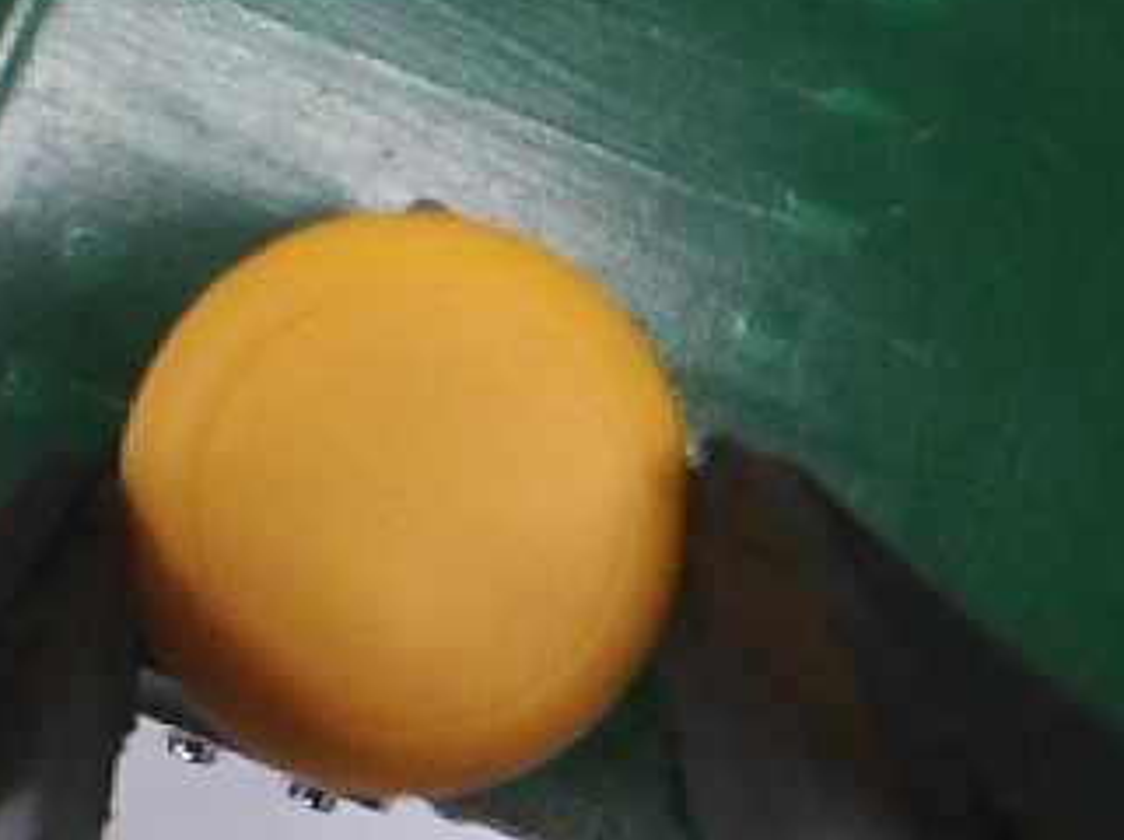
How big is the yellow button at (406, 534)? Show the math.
Real size ≈ 4.1 cm
Edge pixels: (406, 215), (406, 792)
Apparent size = 792 - 215 = 577 px
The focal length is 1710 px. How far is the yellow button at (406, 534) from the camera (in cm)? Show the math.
Depth = focal length * real size / apparent size = 1710 * 4.1 / 577 = 12.2 cm
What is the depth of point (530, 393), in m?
0.123
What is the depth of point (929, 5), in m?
0.200
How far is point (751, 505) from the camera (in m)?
0.114
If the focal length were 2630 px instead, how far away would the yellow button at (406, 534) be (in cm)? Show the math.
Depth = focal length * real size / apparent size = 2630 * 4.1 / 577 = 18.7 cm
